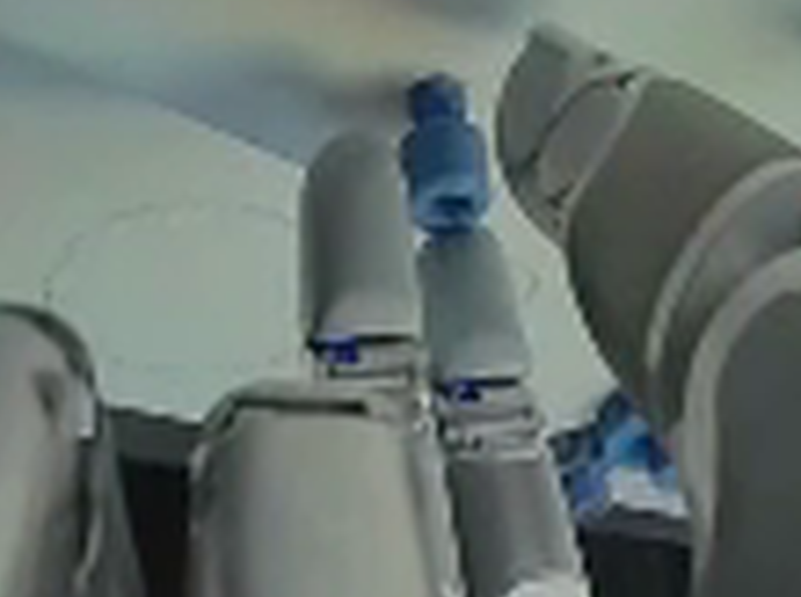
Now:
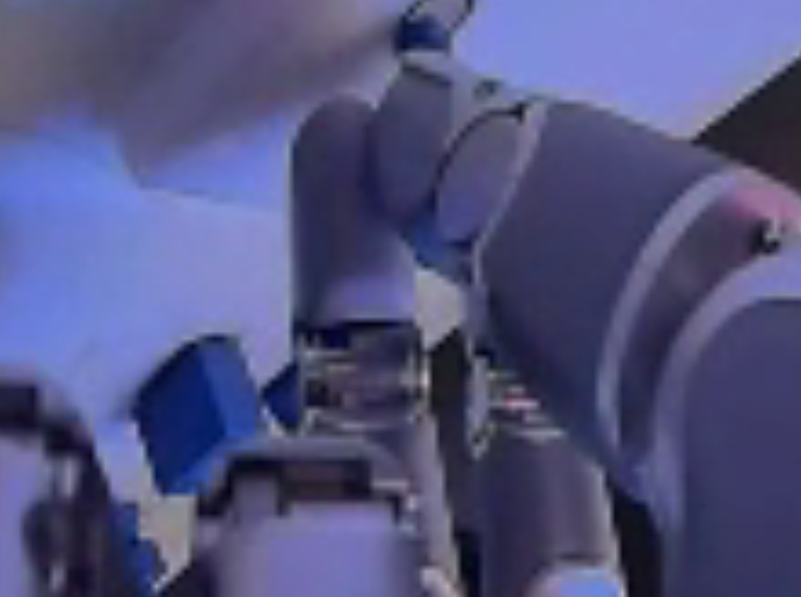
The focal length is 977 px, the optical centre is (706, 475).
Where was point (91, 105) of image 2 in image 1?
out of view
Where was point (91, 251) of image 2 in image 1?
out of view
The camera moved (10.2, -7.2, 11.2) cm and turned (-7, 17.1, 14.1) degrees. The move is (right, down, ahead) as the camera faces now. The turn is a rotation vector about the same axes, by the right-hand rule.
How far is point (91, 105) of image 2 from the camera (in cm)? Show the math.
Same point in image 1: out of view, so can't triangulate
Depth by eye ~ 10.7 cm
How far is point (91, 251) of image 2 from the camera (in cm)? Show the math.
Same point in image 1: out of view, so can't triangulate
Depth by eye ~ 13.0 cm
